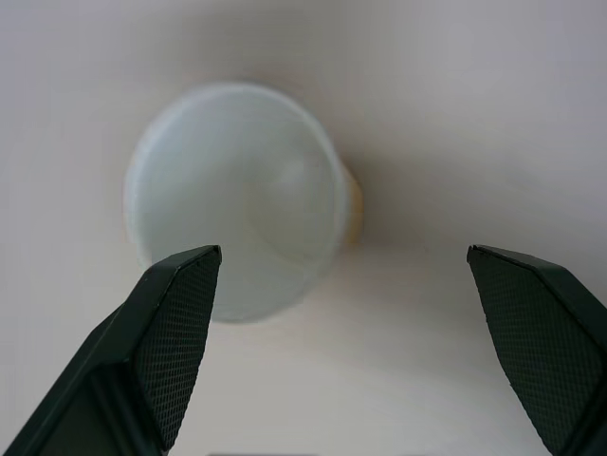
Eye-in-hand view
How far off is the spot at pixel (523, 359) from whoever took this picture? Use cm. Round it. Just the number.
8
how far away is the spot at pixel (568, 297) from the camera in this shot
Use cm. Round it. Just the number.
7
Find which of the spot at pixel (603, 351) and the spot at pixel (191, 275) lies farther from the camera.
spot at pixel (191, 275)
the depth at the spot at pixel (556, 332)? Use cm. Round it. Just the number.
7
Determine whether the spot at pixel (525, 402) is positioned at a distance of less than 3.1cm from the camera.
no
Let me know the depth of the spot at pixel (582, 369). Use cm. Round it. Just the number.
6
